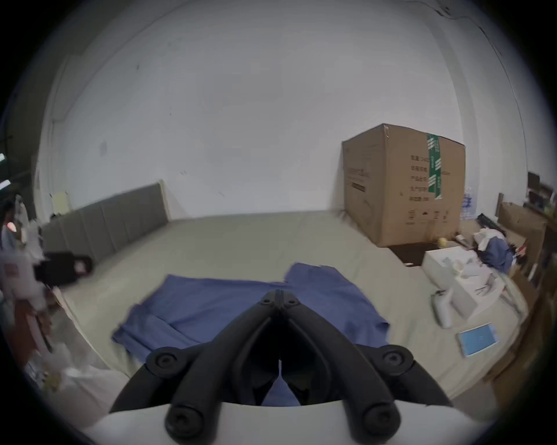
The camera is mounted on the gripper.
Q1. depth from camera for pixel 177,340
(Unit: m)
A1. 0.259 metres

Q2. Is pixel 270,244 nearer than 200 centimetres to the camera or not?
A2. yes

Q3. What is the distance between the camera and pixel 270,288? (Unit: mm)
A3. 447 millimetres

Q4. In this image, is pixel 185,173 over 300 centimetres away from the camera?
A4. no

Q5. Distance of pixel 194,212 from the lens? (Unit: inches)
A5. 51.6 inches

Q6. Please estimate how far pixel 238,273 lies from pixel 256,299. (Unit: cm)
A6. 14.9 centimetres

